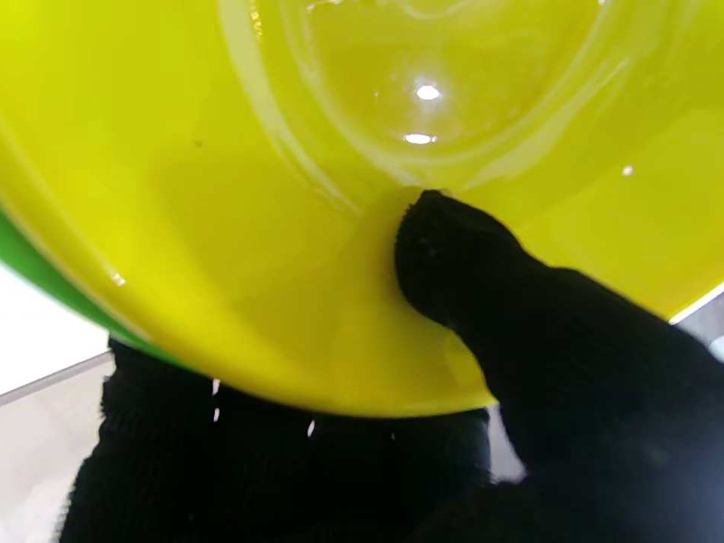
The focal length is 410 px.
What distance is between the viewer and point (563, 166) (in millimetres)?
142

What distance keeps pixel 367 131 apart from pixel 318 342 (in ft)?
0.22

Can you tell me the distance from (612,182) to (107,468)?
0.16 metres

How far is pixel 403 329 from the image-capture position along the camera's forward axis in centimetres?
10.4

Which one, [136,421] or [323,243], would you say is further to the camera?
[323,243]

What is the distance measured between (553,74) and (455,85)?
0.03 m

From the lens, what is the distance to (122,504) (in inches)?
2.83

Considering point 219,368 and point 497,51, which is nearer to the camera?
point 219,368

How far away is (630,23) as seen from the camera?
5.14 inches

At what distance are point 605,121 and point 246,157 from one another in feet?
0.39

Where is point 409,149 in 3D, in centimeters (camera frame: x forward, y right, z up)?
(12.9, 1.5, 3.8)

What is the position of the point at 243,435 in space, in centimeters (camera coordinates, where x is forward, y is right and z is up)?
(8.5, -2.5, -3.4)

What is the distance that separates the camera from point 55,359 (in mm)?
301

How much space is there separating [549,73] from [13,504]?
17.63 inches

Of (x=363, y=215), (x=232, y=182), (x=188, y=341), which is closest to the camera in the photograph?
(x=188, y=341)

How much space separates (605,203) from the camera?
0.14m

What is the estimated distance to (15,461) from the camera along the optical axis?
29.8 cm

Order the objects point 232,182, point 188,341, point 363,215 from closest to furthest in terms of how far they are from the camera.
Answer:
point 188,341 → point 232,182 → point 363,215

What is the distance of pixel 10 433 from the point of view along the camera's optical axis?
0.29m

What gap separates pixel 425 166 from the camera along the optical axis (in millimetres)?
132

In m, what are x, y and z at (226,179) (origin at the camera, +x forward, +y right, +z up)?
(0.094, -0.032, 0.021)

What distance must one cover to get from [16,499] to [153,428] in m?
0.35

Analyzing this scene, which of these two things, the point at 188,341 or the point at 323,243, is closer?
the point at 188,341
